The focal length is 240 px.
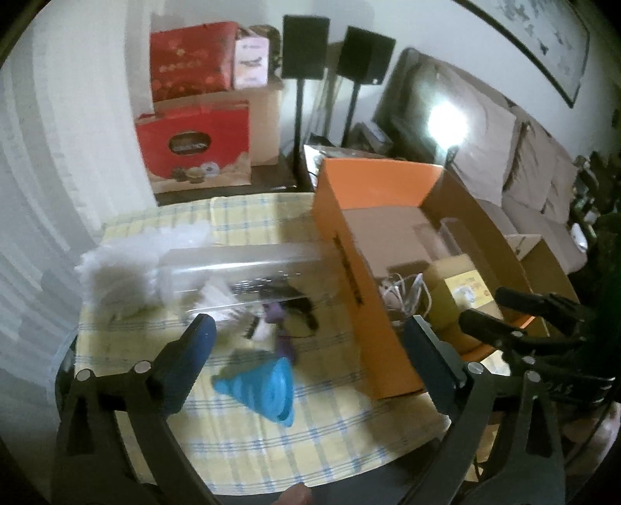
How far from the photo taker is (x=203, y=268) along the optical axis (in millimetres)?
193

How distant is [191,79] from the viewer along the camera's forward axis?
432mm

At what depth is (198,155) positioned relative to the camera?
53.8 centimetres

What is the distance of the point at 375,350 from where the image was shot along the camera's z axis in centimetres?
20.6

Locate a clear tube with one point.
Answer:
[241, 276]

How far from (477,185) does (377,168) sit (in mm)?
794

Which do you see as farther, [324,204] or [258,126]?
[258,126]

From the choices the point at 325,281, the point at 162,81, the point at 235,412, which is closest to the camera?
the point at 235,412

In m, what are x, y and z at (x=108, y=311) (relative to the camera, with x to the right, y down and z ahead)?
(-0.248, 0.074, 0.214)

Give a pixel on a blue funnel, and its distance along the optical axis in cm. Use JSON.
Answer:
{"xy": [260, 383], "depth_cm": 17.0}

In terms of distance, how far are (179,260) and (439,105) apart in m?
0.969

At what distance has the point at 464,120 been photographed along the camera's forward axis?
0.693 metres

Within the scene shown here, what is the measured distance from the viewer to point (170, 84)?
419 millimetres

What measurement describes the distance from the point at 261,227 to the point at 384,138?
2.478 ft

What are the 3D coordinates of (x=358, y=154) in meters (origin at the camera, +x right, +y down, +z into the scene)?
(0.157, -0.308, 0.712)

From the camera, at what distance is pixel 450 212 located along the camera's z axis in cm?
36.4

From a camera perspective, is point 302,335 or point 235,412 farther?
point 302,335

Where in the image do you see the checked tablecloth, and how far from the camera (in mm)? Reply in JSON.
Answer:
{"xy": [311, 435], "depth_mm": 182}

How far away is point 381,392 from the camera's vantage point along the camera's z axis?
7.98 inches

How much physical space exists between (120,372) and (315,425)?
223 mm
